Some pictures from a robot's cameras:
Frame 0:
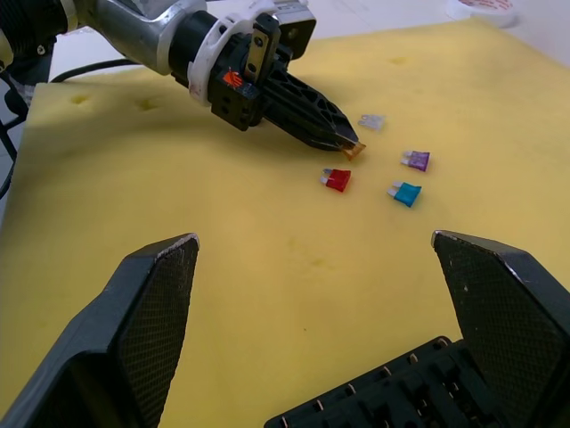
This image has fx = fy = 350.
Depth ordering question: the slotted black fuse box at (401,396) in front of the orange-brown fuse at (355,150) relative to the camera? yes
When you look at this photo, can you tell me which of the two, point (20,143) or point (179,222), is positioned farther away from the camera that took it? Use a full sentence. From the camera's viewpoint, the farther of point (20,143) and point (179,222) is point (20,143).
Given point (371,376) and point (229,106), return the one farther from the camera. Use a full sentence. As for point (371,376) and point (229,106), the farther away is point (229,106).
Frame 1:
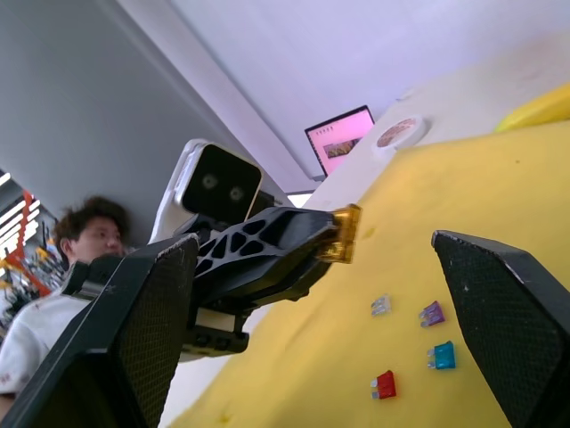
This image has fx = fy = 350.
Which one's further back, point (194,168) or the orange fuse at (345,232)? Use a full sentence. Given point (194,168) and the orange fuse at (345,232), the farther one from the lens is point (194,168).
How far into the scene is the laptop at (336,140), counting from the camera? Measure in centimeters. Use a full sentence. The laptop at (336,140) lies at roughly 120.0 cm from the camera.
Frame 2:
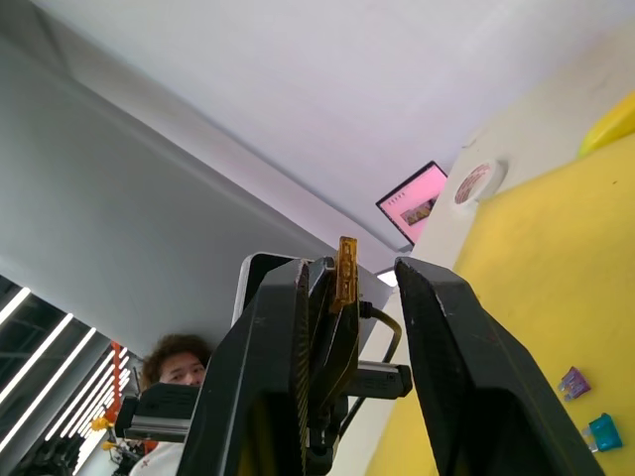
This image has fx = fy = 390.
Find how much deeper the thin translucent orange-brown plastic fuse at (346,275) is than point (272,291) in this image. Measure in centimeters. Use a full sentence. Subtracting the depth of point (272,291) from that of the thin translucent orange-brown plastic fuse at (346,275) gives 2.1 cm.
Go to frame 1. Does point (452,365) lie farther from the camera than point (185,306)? yes
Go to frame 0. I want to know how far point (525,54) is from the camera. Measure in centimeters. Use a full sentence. Measured from the camera, point (525,54) is 39.7 cm away.
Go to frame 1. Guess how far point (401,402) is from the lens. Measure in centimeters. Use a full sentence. The distance between the lens and point (401,402) is 24.0 cm.
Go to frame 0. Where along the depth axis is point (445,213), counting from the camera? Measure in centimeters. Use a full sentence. From where the picture was taken, point (445,213) is about 22.5 cm away.
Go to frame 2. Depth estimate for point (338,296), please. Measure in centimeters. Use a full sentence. From the lens, point (338,296) is about 9.7 cm away.
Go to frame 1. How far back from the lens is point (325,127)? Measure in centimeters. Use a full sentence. The camera's distance to point (325,127) comes out to 120.4 cm.
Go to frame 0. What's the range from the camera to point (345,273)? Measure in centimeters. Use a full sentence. Point (345,273) appears at a camera distance of 19.4 cm.
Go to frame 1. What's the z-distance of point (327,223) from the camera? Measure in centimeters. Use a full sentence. The camera depth at point (327,223) is 11.0 cm.
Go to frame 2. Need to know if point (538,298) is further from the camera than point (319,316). yes
